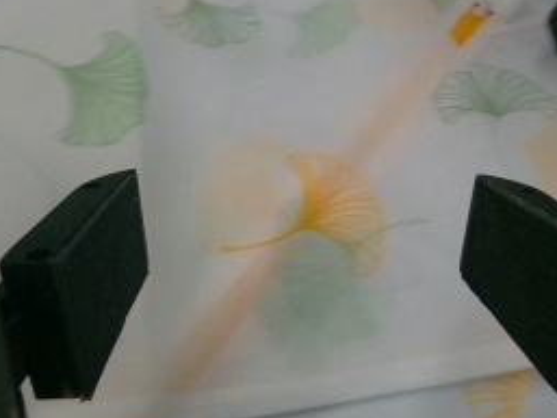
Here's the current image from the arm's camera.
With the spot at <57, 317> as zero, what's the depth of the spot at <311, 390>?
7.4 cm.

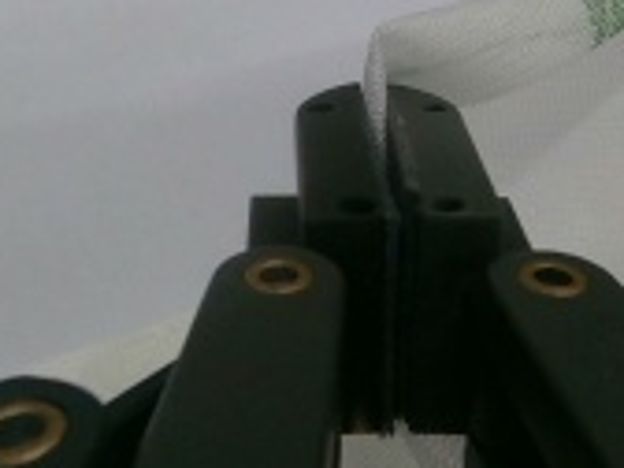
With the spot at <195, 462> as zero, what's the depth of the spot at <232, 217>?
12.3 cm.

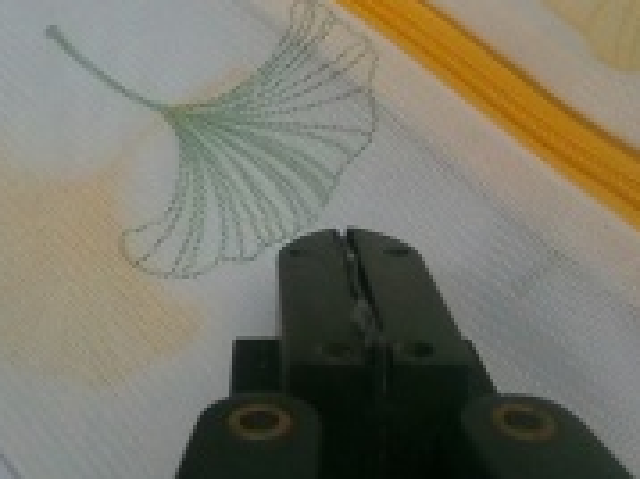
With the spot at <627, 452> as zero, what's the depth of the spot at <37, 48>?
3.9 cm.

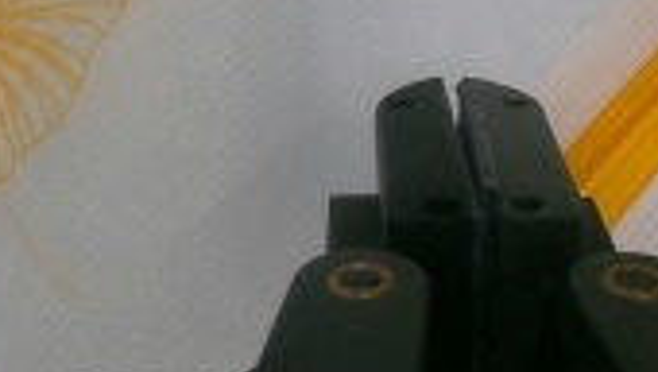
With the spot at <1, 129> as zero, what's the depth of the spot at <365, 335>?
-6.2 cm.

